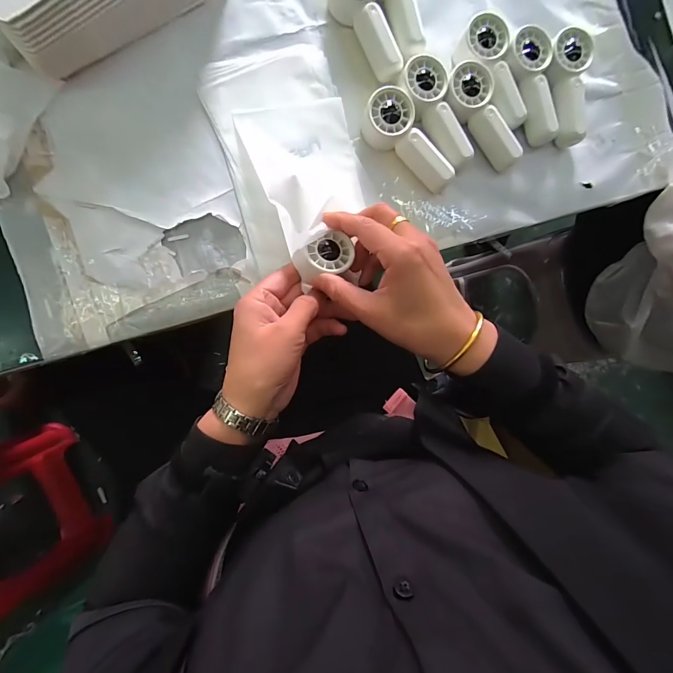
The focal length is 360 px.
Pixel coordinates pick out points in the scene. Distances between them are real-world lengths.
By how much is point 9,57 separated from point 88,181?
0.390ft

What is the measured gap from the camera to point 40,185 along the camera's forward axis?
332 mm

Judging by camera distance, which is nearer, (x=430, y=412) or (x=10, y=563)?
(x=430, y=412)

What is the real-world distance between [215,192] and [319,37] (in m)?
0.195

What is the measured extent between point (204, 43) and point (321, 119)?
0.133 meters

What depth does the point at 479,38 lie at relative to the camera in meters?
0.365

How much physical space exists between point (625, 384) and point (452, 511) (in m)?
1.330

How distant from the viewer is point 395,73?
36.0 cm

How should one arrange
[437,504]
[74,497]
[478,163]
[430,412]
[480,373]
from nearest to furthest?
[437,504], [480,373], [430,412], [478,163], [74,497]

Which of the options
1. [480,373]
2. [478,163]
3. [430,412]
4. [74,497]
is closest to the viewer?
[480,373]

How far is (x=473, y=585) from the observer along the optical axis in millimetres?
183

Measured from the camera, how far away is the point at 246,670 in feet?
0.553

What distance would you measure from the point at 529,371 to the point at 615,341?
409 millimetres

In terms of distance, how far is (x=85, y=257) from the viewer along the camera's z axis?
336 mm

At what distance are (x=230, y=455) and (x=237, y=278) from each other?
168mm

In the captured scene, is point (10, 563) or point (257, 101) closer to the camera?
point (257, 101)

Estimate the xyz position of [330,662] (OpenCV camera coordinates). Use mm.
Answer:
(-3, 136, 151)

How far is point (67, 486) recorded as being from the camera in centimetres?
90.0

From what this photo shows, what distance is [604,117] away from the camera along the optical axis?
41.6cm

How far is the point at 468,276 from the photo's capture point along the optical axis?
0.993 metres

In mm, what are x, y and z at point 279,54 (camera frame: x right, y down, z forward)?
(-57, -283, 360)

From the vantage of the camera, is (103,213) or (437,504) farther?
(103,213)

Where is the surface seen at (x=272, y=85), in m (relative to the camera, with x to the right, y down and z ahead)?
(-0.064, -0.251, 0.359)
